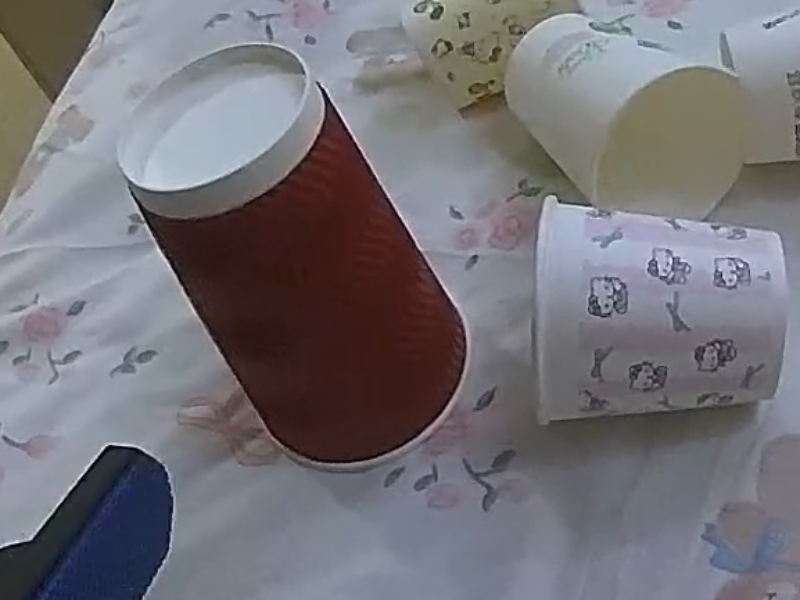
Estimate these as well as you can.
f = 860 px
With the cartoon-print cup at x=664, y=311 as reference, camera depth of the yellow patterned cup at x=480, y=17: farther.
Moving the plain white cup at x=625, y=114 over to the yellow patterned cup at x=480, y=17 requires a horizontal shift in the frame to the left.
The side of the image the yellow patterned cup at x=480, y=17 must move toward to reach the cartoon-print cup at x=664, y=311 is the right.
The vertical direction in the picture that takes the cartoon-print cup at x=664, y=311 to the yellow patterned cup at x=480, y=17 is up.
